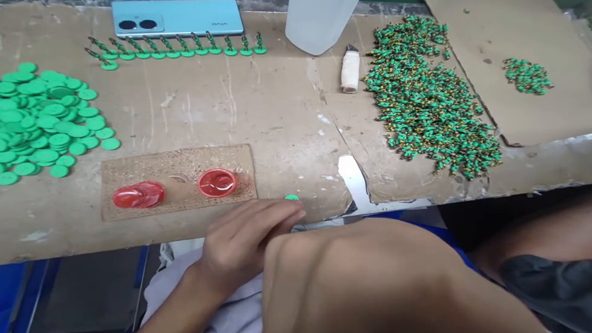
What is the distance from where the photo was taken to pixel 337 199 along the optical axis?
24.4 cm

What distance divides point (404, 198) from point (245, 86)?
11.24 inches

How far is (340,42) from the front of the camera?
271mm

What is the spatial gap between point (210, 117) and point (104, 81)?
14.0cm

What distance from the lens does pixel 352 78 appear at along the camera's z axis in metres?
0.252

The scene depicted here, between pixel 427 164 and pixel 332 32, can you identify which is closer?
pixel 332 32

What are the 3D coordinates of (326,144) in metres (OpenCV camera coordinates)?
(0.040, -0.039, 0.249)

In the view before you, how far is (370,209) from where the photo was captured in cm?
24.9

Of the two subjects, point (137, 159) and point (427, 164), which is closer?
point (137, 159)

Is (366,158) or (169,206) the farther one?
(366,158)

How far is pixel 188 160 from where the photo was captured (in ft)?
0.709

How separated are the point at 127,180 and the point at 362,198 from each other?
0.276 meters

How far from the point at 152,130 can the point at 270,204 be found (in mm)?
186

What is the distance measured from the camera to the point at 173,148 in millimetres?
218

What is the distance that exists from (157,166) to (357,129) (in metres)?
0.255

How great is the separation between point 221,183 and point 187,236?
8.2cm

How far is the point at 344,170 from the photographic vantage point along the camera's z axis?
0.250 metres

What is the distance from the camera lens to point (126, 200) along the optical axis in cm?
17.5

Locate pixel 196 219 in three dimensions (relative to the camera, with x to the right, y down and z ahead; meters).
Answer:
(-0.111, 0.078, 0.216)

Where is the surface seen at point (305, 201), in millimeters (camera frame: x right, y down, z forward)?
(11, 56, 237)

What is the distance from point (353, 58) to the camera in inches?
10.29
